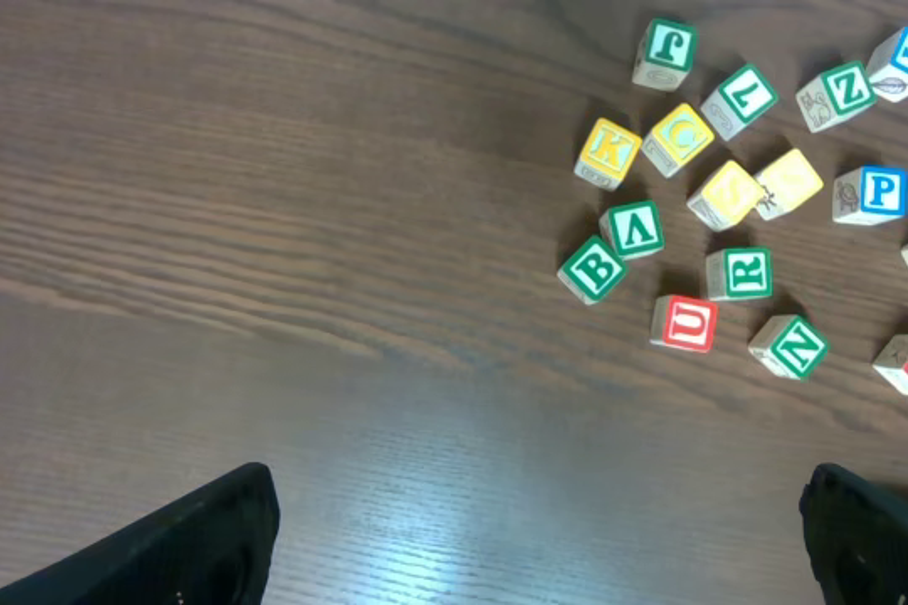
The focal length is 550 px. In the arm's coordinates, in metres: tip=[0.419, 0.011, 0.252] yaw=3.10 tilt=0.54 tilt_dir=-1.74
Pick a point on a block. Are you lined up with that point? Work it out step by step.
Block: at (907, 57)
Where the gripper would land: (501, 389)
Error right in the picture ≈ 0.255 m
Error up in the picture ≈ 0.215 m
Picture right, in the arm's axes = (cos(yaw), sin(yaw)) = (cos(3.10), sin(3.10)) = (-0.999, 0.042)
Picture up, in the arm's axes = (-sin(yaw), cos(yaw)) = (-0.042, -0.999)
Move = error right × picture right + error up × picture up = 0.255 × (-0.999, 0.042) + 0.215 × (-0.042, -0.999) = (-0.264, -0.204) m
New position = tip + move = (0.419, 0.011) + (-0.264, -0.204) = (0.155, -0.193) m
Distance to move = √((-0.264)² + (-0.204)²) = 0.334 m
Lined up (within 0.02 m)? 0.334 ≥ 0.02, so no
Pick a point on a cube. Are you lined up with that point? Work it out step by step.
Cube: at (742, 99)
Where the gripper would land: (501, 389)
Error right in the picture ≈ 0.147 m
Error up in the picture ≈ 0.182 m
Picture right, in the arm's axes = (cos(yaw), sin(yaw)) = (cos(3.10), sin(3.10)) = (-0.999, 0.042)
Picture up, in the arm's axes = (-sin(yaw), cos(yaw)) = (-0.042, -0.999)
Move = error right × picture right + error up × picture up = 0.147 × (-0.999, 0.042) + 0.182 × (-0.042, -0.999) = (-0.154, -0.176) m
New position = tip + move = (0.419, 0.011) + (-0.154, -0.176) = (0.265, -0.165) m
Distance to move = √((-0.154)² + (-0.176)²) = 0.234 m
Lined up (within 0.02 m)? 0.234 ≥ 0.02, so no
